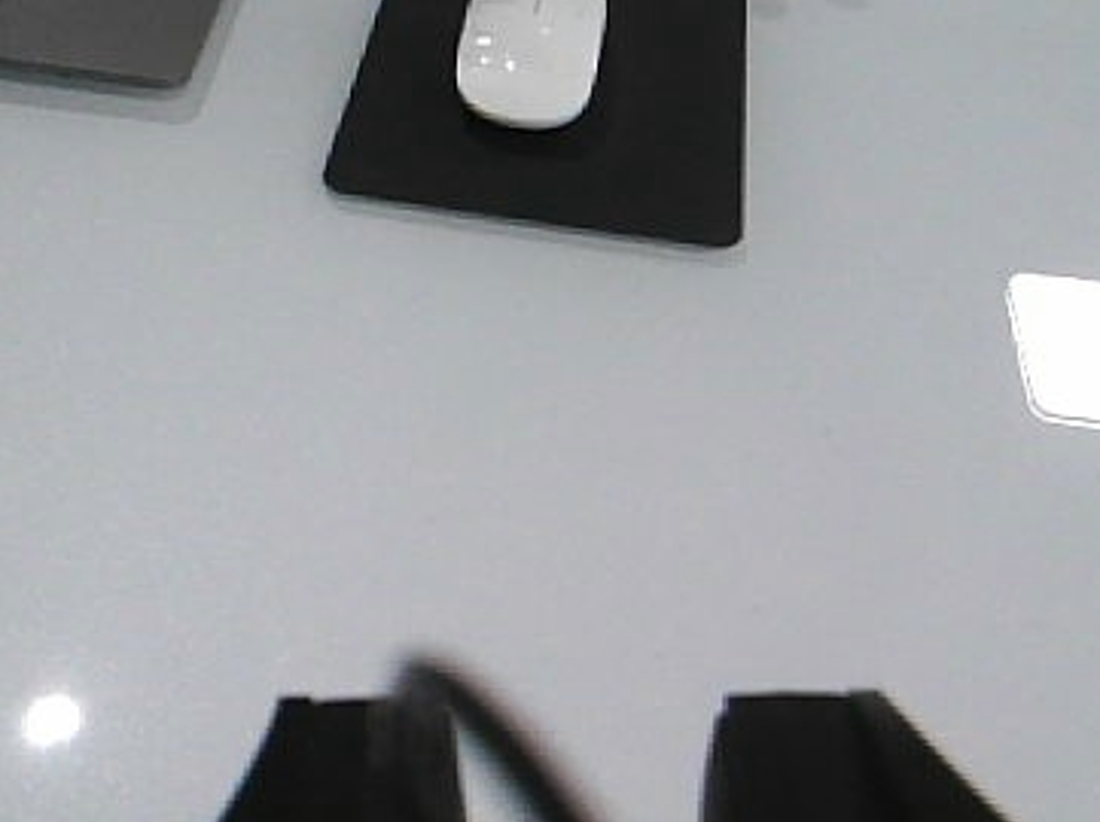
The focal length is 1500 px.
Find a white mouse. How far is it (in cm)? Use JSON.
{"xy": [534, 28], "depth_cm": 62.5}
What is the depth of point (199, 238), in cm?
54.7
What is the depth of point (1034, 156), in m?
0.641
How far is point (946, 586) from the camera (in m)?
0.470
